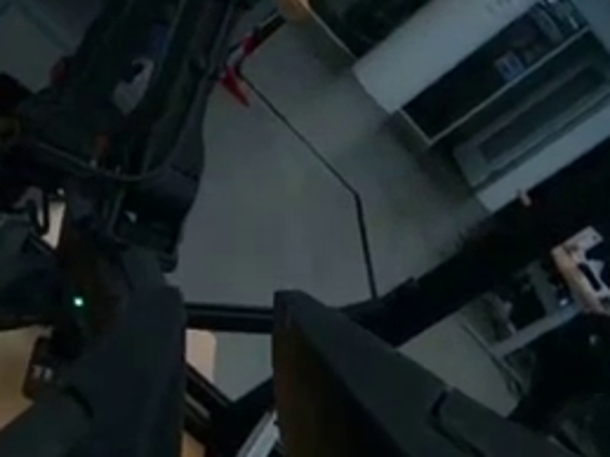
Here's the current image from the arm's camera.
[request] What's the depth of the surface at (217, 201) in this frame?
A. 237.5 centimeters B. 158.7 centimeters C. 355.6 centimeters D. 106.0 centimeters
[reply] C
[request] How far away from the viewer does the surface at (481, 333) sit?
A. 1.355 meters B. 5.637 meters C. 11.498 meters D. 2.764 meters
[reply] B
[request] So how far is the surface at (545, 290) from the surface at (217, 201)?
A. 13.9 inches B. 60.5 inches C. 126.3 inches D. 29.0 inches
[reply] C
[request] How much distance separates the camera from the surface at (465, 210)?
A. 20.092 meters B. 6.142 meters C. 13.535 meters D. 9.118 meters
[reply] B
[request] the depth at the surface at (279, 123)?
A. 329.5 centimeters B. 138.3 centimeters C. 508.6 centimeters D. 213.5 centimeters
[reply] C
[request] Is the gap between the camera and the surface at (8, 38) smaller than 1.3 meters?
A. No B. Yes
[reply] A
